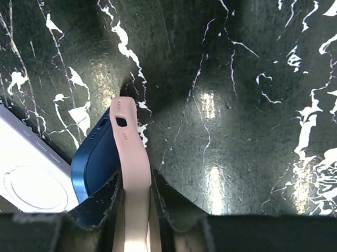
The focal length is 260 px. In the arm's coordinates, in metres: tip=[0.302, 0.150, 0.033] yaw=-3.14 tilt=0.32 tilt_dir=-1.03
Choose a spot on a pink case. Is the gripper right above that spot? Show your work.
Pink case: at (130, 153)
Going straight down, the gripper lands at: (145, 134)
Gap right in the picture ≈ 0.003 m
Gap up in the picture ≈ 0.033 m, ignoring height (the point only appears below the landing spot because of the viewpoint)
Picture right, in the arm's axes = (cos(yaw), sin(yaw)) = (cos(-3.14), sin(-3.14)) = (-1.000, -0.002)
Picture up, in the arm's axes = (-sin(yaw), cos(yaw)) = (0.002, -1.000)
Move = gap right * picture right + gap up * picture up = 0.003 * (-1.000, -0.002) + 0.033 * (0.002, -1.000) = (-0.003, -0.033) m
New position = tip + move = (0.302, 0.150) + (-0.003, -0.033) = (0.299, 0.117) m
Distance to move = sqrt((-0.003)^2 + (-0.033)^2) = 0.033 m
Lined up (within 0.02 m)? 0.033 >= 0.02, so no
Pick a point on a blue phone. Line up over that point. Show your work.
Blue phone: at (92, 167)
Going straight down, the gripper lands at: (145, 134)
Gap right in the picture ≈ -0.015 m
Gap up in the picture ≈ 0.024 m, ignoring height (the point only appears below the landing spot because of the viewpoint)
Picture right, in the arm's axes = (cos(yaw), sin(yaw)) = (cos(-3.14), sin(-3.14)) = (-1.000, -0.002)
Picture up, in the arm's axes = (-sin(yaw), cos(yaw)) = (0.002, -1.000)
Move = gap right * picture right + gap up * picture up = -0.015 * (-1.000, -0.002) + 0.024 * (0.002, -1.000) = (0.015, -0.024) m
New position = tip + move = (0.302, 0.150) + (0.015, -0.024) = (0.317, 0.126) m
Distance to move = sqrt(0.015^2 + (-0.024)^2) = 0.028 m
Lined up before moving (within 0.02 m)? 0.028 >= 0.02, so no
